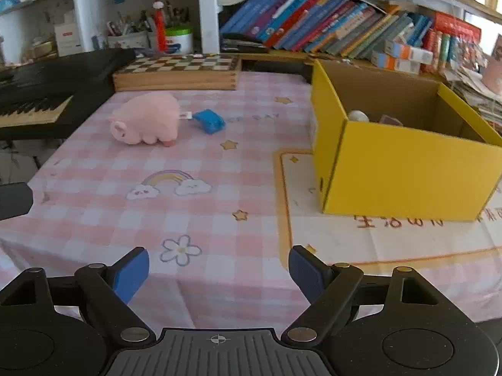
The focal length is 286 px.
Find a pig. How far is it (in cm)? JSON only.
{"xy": [146, 123], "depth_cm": 38.2}
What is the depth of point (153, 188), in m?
0.337
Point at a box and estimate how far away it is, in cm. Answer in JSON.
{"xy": [406, 167], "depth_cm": 23.7}
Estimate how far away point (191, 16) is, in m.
0.823
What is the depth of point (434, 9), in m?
0.591
